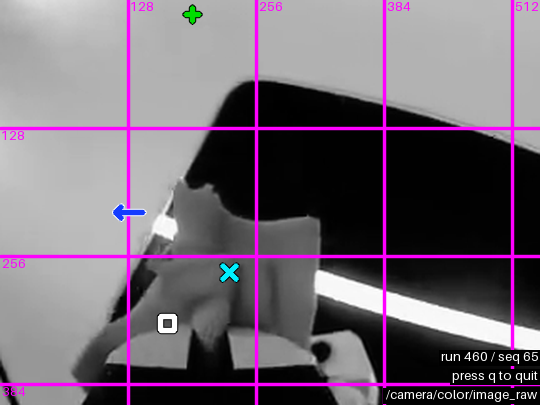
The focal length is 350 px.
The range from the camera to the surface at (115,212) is 0.167 metres.
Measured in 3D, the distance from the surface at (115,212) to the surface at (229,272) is 0.088 metres.
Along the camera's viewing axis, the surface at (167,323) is 0.107 metres out.
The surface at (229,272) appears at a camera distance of 0.111 metres.
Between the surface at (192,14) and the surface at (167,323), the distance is 0.218 metres.
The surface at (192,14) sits 0.229 metres from the camera.
